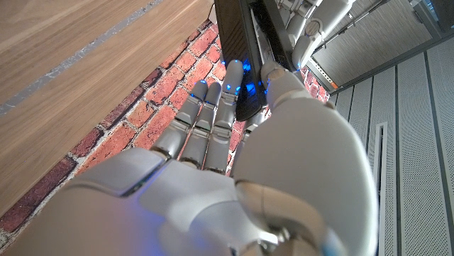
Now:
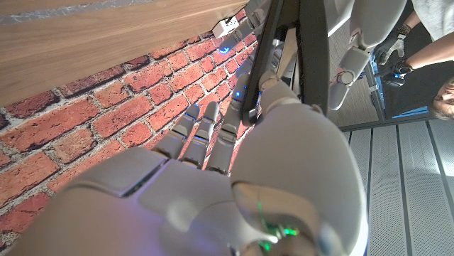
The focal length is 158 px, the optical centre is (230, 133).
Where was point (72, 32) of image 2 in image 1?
[92, 70]
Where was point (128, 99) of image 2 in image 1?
[154, 114]
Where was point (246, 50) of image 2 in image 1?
hidden
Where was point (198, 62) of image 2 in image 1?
[205, 55]
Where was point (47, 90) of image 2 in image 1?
[93, 128]
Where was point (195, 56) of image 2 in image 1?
[200, 51]
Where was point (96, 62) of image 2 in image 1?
[120, 90]
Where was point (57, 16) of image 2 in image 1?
[77, 61]
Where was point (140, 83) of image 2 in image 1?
[160, 95]
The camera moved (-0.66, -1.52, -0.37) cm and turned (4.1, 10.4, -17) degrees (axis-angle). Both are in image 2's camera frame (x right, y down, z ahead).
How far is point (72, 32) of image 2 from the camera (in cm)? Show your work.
Match in image 1: (92, 70)
Lens distortion: small, but non-square pixels can throw off triangulation
Depth by eye ≈ 30.5 cm
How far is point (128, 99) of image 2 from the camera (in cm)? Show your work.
Match in image 1: (154, 114)
Lens distortion: small
Corrected for the turn = (154, 114) rotated by (-4.1, -10.4, 17) degrees = (125, 96)
Parallax in x = 125 − 128 = -3 px, too small to triangulate
Depth by eye ≈ 53.0 cm
